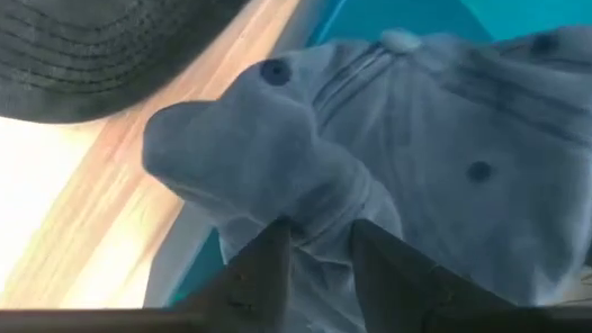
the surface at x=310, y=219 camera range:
10.4 cm
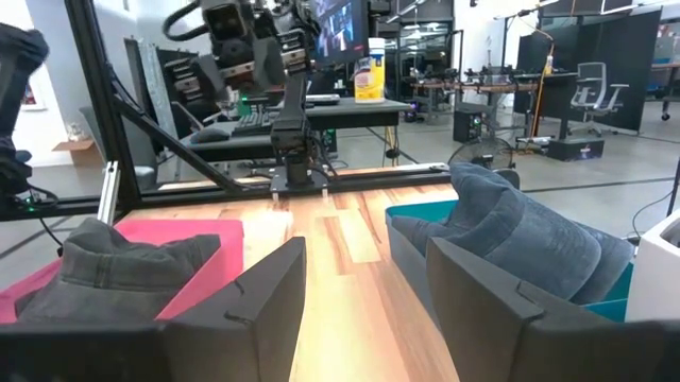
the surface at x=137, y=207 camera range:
74.3 cm
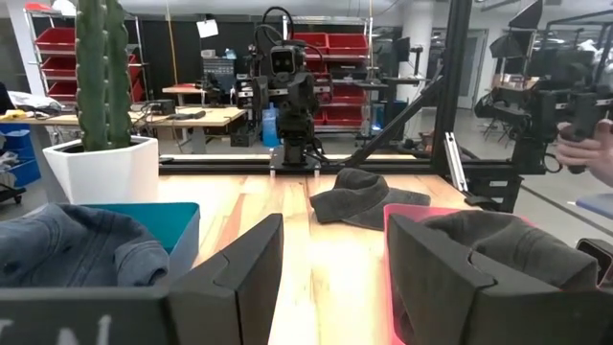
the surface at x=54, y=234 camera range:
27.1 cm
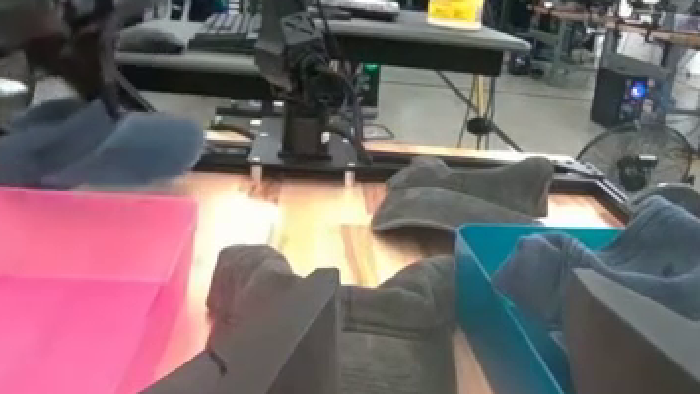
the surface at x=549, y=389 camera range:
30.6 cm
